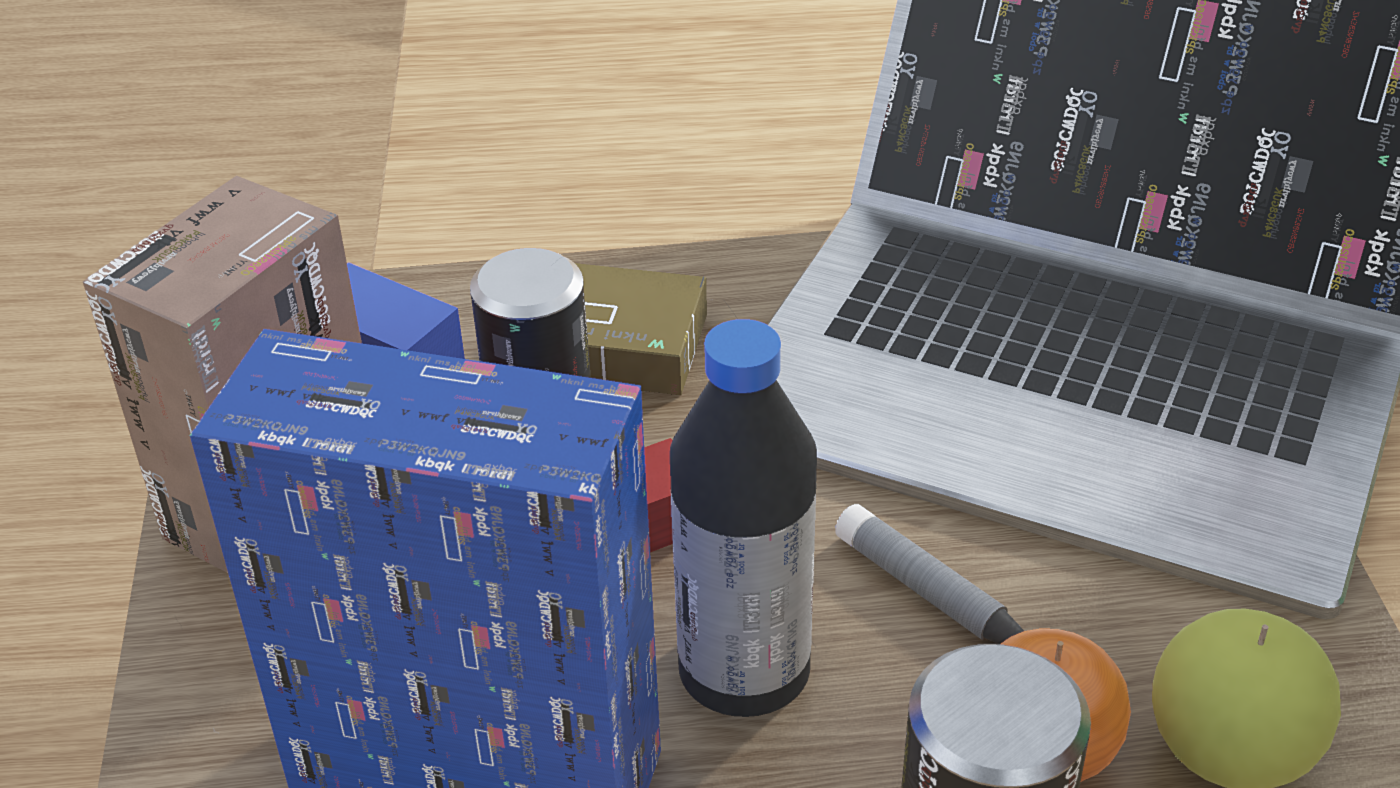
estimated 3D distance, the bottle located at x=743, y=530 to the box located at x=643, y=325	0.27 m
the laptop located at x=1122, y=281 or the bottle located at x=743, y=530 in front	The bottle
farther of pixel x=1192, y=235 and pixel x=1292, y=605	Pixel x=1192, y=235
lens-to-box located at x=643, y=325 distance	0.97 m
pixel x=737, y=286 vs pixel x=45, y=112 closest	Pixel x=737, y=286
pixel x=692, y=33 or pixel x=132, y=635 farther away	Pixel x=692, y=33
pixel x=848, y=371 camera distance	0.96 m
